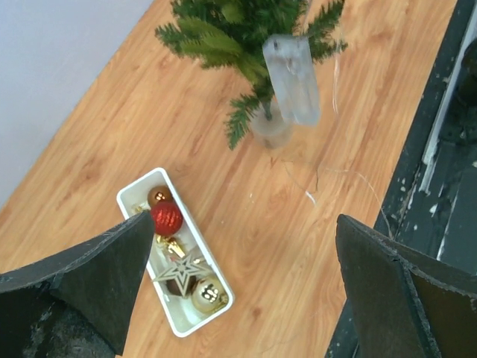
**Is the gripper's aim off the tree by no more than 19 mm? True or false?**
false

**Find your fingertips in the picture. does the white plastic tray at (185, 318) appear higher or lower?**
lower

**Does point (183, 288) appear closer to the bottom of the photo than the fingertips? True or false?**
true

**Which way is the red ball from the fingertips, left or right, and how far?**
left 128 mm

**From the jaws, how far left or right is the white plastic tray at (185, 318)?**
left 90 mm

